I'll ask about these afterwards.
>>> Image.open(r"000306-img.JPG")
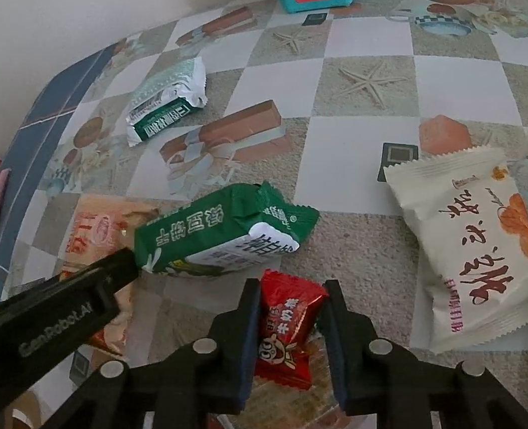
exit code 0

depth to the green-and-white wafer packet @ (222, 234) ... 5 in
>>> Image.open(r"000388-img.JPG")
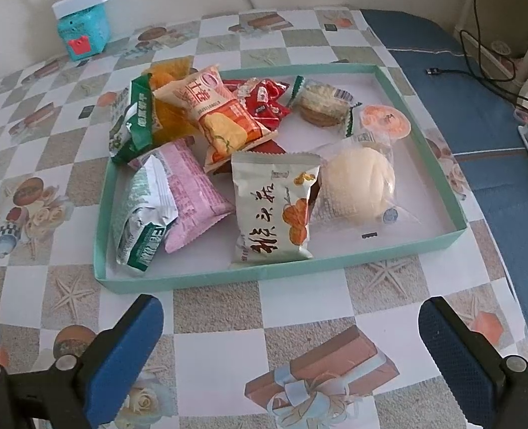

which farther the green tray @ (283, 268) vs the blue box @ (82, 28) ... the blue box
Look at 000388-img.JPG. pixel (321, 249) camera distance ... 9 in
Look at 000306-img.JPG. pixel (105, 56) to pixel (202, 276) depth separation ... 9 in
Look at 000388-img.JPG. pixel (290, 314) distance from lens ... 8 in
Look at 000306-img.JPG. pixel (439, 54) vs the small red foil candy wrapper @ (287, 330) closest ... the small red foil candy wrapper @ (287, 330)
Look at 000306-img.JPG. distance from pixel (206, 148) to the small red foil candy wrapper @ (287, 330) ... 6 in
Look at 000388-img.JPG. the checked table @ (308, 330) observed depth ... 8 in
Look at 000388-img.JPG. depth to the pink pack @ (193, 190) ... 9 in
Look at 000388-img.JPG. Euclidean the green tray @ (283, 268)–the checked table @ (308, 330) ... 2 in
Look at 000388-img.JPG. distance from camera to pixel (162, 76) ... 11 in
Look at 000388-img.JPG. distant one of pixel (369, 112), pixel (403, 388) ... pixel (369, 112)
